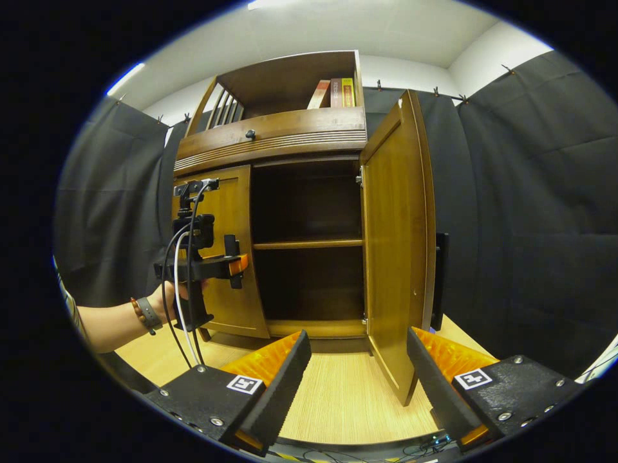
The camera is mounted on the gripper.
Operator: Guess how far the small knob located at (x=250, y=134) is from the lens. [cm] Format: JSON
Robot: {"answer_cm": 46.5}
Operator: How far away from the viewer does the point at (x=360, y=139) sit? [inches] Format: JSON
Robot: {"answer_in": 17.2}
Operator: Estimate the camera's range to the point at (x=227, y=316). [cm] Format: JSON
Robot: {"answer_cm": 54.6}
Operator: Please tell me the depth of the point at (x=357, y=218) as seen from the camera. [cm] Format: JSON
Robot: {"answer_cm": 83.6}
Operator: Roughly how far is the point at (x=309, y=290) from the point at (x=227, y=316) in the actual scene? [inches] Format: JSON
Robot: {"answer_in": 17.2}
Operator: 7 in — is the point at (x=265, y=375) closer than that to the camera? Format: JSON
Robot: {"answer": true}
